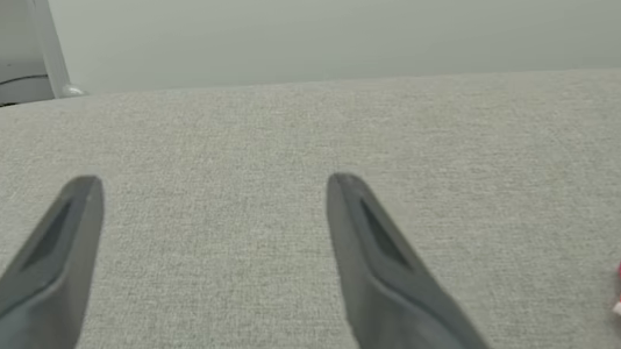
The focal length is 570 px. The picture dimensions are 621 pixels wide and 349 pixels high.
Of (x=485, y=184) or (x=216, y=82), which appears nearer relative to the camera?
(x=485, y=184)

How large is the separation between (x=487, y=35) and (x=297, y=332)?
1.668 feet

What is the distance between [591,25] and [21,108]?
579mm

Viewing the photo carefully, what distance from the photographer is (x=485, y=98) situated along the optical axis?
1.332 ft

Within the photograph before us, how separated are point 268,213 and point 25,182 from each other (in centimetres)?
16.3

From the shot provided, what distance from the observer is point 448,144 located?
35.3 centimetres

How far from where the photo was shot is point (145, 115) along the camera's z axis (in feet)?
1.33

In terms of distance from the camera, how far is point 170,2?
63.9cm

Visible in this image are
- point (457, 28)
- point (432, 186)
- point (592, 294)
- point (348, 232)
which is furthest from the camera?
point (457, 28)

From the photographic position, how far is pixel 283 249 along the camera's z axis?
0.28 meters

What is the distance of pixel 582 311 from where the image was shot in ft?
0.83

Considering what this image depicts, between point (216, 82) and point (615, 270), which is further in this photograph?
point (216, 82)

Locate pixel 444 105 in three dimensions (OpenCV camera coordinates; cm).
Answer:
(8.6, -4.6, 39.8)

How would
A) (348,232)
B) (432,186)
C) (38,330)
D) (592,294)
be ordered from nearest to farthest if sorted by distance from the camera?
(38,330), (348,232), (592,294), (432,186)

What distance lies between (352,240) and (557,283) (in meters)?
0.20

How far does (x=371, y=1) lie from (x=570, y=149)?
347 millimetres

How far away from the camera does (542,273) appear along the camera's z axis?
10.58 inches

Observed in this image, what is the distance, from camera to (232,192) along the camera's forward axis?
1.044 ft

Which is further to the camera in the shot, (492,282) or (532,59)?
(532,59)

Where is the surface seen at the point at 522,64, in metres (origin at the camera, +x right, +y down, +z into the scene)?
(0.229, -0.123, 0.679)

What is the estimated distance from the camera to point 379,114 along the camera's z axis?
38.8 centimetres

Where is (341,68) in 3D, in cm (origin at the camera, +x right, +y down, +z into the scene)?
(3.4, -12.6, 68.6)

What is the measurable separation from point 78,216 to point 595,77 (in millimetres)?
429
